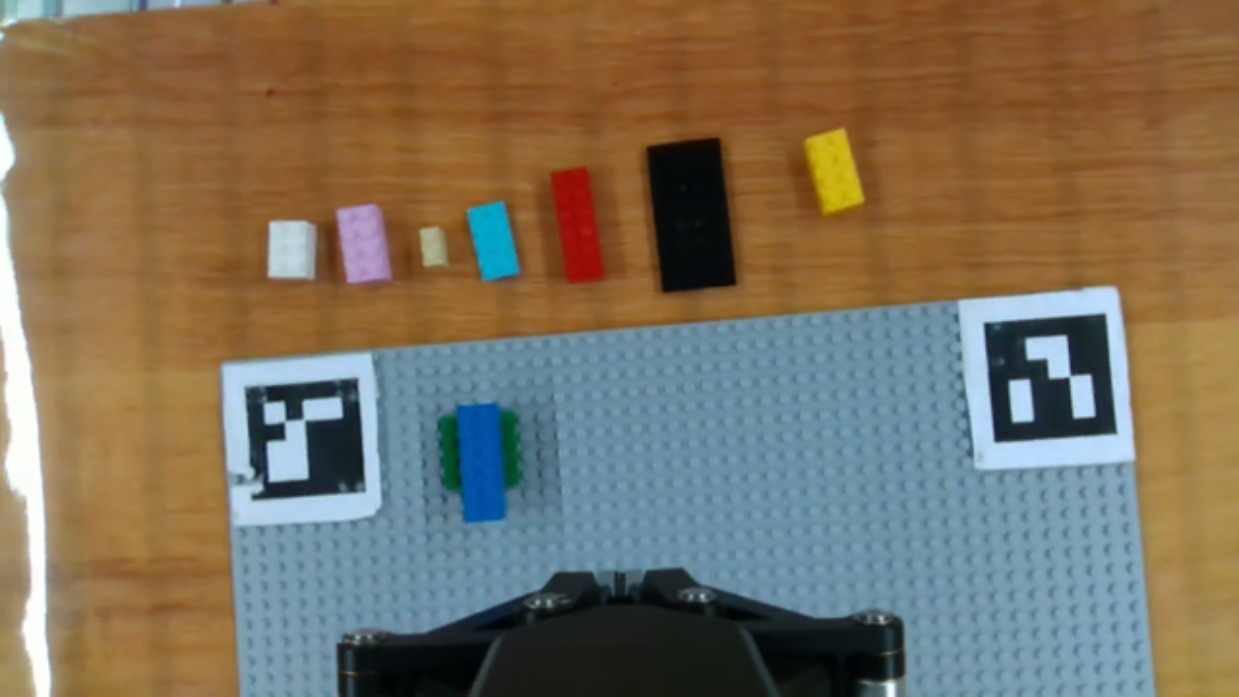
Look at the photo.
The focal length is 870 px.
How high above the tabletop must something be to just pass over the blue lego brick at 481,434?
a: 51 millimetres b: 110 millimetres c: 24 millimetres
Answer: c: 24 millimetres
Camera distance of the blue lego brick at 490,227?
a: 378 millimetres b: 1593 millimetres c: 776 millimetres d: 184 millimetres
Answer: a: 378 millimetres
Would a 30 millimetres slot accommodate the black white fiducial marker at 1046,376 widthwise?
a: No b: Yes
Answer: a: No
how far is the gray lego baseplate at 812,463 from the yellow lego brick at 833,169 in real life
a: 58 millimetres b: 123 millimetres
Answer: b: 123 millimetres
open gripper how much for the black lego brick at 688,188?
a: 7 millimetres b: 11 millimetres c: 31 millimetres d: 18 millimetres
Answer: c: 31 millimetres
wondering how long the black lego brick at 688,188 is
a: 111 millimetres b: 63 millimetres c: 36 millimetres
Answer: b: 63 millimetres
